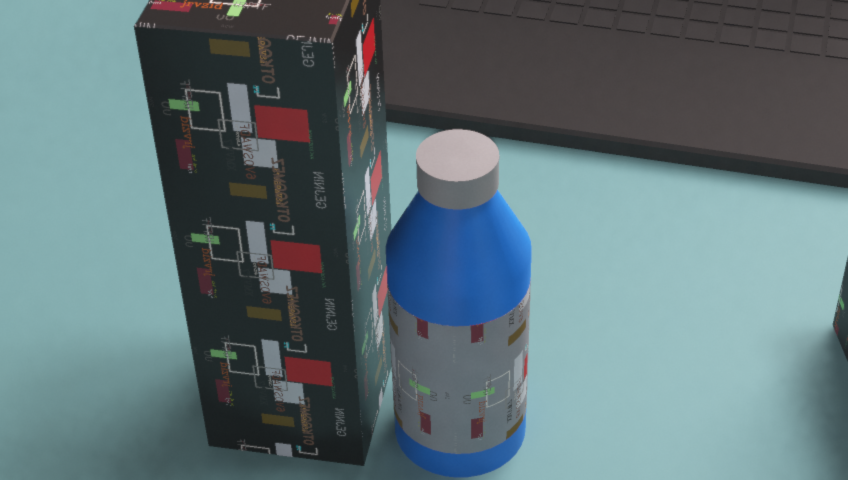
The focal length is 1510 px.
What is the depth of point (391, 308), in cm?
57.9
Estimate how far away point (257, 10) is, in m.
0.497
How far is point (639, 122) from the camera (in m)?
0.774
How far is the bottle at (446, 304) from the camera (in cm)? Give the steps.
Real size ≈ 5.4 cm
Edges: (388, 304), (529, 304)
Size in the image = 529 − 388 = 141 px
Depth = focal length × real size ÷ size in the image = 1510 × 5.4 ÷ 141 = 57.8 cm
